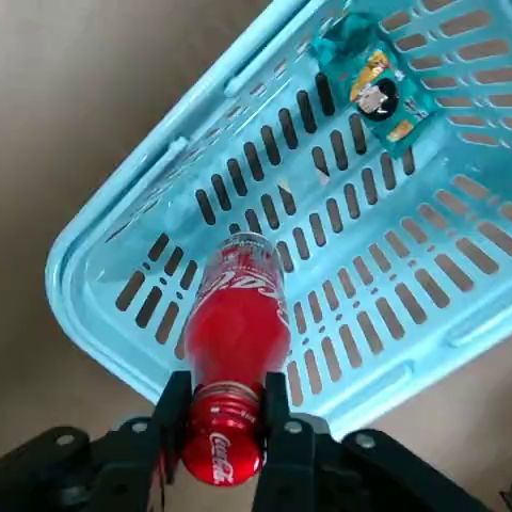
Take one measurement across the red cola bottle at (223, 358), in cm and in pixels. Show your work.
Actual size: about 4.2 cm
Opposite edges: (188, 358), (284, 360)
Apparent size = sqrt((284 - 188)^2 + (360 - 358)^2) = 96 px
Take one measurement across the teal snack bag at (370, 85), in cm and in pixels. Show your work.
Actual size: about 5.1 cm
Opposite edges: (350, 101), (402, 62)
Apparent size = sqrt((402 - 350)^2 + (101 - 62)^2) = 65 px
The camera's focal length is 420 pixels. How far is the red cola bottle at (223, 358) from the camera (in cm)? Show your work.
Distance from the camera = focal length * actual size / apparent size = 420 * 4.2 / 96 = 18.4 cm
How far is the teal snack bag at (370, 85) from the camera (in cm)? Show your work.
Distance from the camera = focal length * actual size / apparent size = 420 * 5.1 / 65 = 33.0 cm
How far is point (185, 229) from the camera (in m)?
0.411
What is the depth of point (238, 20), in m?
0.344
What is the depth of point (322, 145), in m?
0.380
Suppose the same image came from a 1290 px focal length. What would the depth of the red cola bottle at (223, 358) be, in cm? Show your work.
Distance from the camera = focal length * actual size / apparent size = 1290 * 4.2 / 96 = 56.4 cm
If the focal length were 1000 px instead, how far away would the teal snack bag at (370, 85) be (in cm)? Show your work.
Distance from the camera = focal length * actual size / apparent size = 1000 * 5.1 / 65 = 78.5 cm
